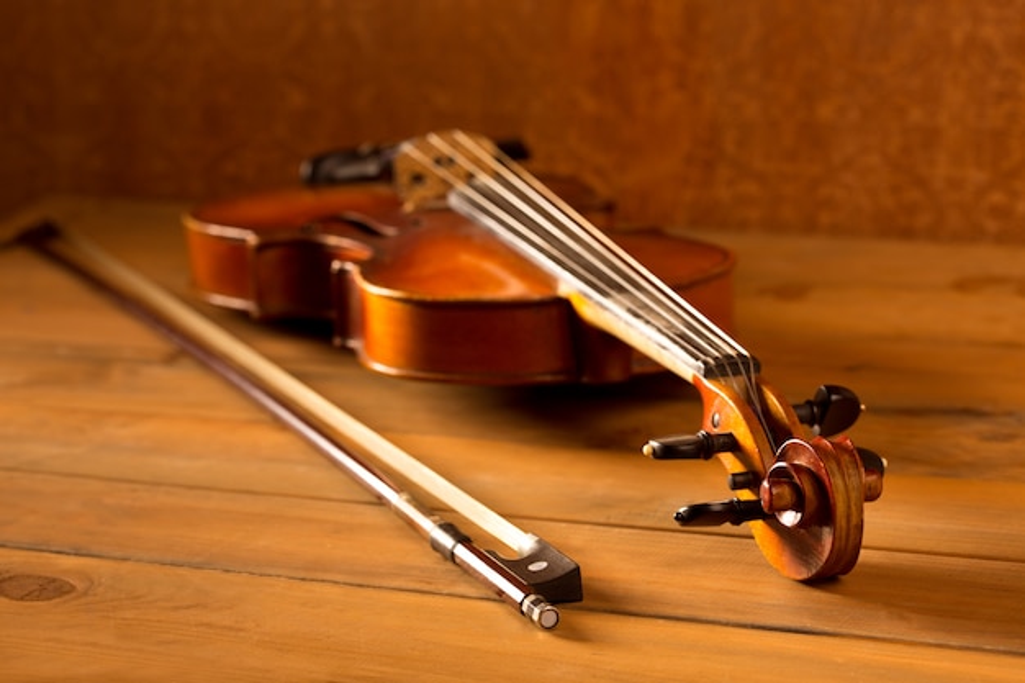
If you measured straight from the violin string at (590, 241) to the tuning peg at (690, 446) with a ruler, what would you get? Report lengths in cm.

Roughly 29 centimeters.

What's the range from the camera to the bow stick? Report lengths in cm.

It's about 127 centimeters away.

